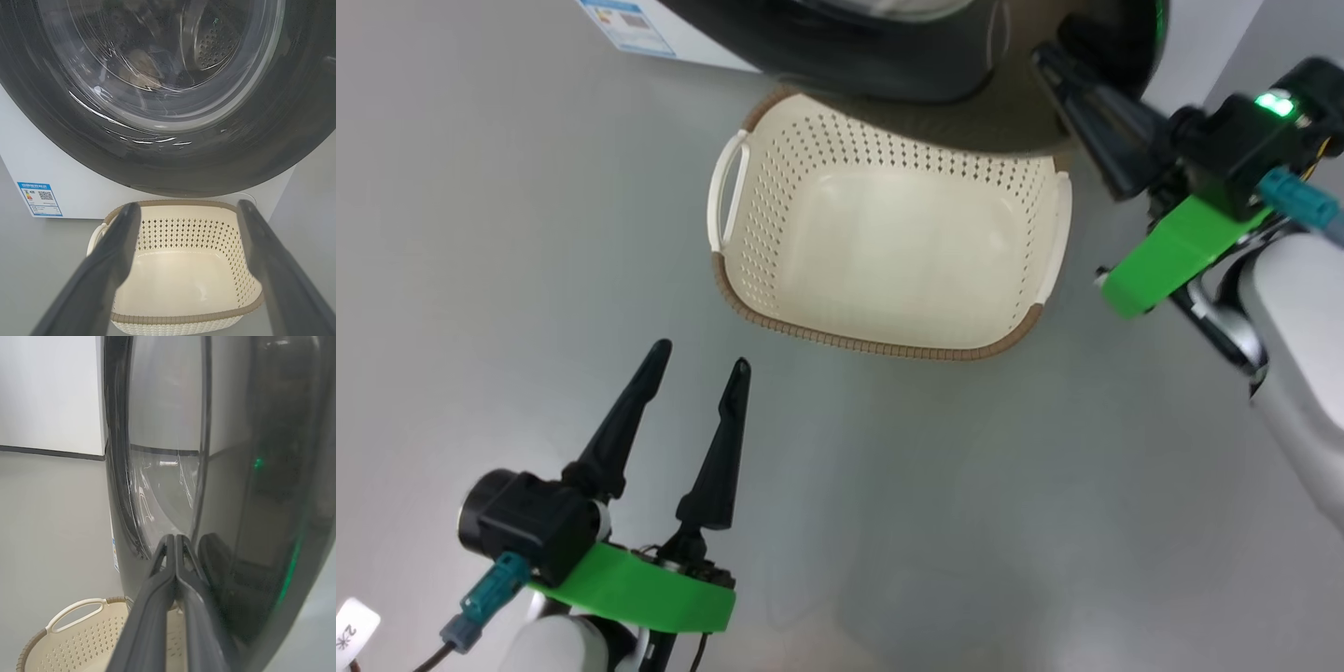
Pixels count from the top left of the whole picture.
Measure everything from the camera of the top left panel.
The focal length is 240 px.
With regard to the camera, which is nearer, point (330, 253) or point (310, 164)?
point (330, 253)

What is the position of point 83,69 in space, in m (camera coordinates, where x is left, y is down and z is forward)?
(0.124, -0.146, 0.371)

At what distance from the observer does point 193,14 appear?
1.104 ft

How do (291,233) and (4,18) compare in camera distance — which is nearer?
(4,18)

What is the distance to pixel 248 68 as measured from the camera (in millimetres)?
339

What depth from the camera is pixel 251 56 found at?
33.2cm

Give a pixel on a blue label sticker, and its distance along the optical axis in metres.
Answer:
(39, 198), 0.550 metres

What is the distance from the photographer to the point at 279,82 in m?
0.315

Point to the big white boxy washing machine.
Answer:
(27,155)

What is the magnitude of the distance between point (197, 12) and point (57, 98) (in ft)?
0.764

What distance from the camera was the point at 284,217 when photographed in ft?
2.024

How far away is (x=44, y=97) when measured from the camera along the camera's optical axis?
1.163 feet

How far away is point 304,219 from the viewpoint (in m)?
0.612

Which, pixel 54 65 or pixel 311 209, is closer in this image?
pixel 54 65

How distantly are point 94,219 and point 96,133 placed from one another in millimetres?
298

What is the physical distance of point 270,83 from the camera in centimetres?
32.2

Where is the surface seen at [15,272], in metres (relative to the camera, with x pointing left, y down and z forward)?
(0.309, 0.212, 0.522)

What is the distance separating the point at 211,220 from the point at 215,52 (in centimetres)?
31.8

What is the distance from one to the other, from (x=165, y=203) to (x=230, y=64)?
276mm
